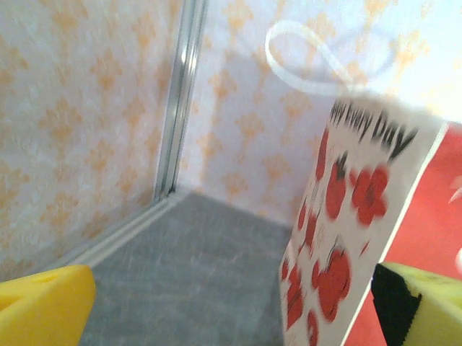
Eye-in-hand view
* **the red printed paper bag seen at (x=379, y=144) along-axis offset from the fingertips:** 101 mm.
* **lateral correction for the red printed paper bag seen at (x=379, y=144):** Right.
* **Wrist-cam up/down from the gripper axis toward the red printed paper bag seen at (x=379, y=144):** Up.
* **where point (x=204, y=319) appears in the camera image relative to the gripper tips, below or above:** Below.
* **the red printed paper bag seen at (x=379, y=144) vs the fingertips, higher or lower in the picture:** Higher.
